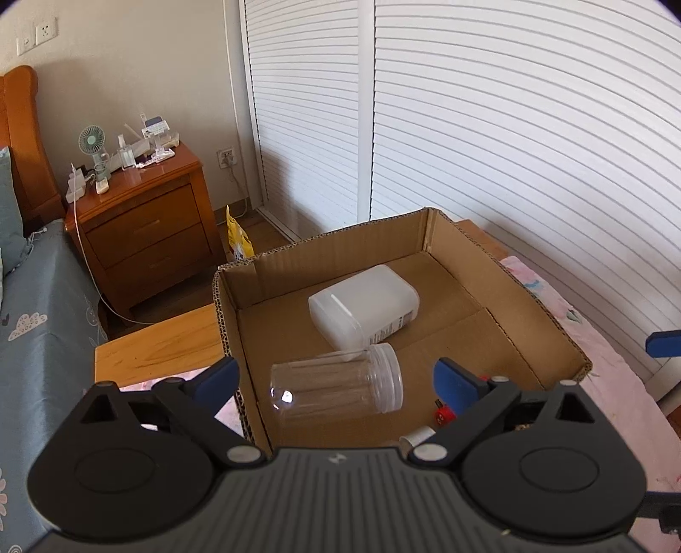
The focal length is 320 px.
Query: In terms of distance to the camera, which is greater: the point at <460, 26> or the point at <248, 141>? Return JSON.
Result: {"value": "point at <248, 141>"}
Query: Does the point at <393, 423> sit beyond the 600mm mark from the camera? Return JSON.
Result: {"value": false}
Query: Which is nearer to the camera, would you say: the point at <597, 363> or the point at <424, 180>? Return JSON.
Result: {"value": "point at <597, 363>"}
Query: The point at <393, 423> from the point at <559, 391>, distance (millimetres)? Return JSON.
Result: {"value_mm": 174}
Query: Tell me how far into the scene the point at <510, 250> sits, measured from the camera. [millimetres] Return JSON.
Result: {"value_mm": 509}
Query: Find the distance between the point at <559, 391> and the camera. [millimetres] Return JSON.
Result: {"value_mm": 78}
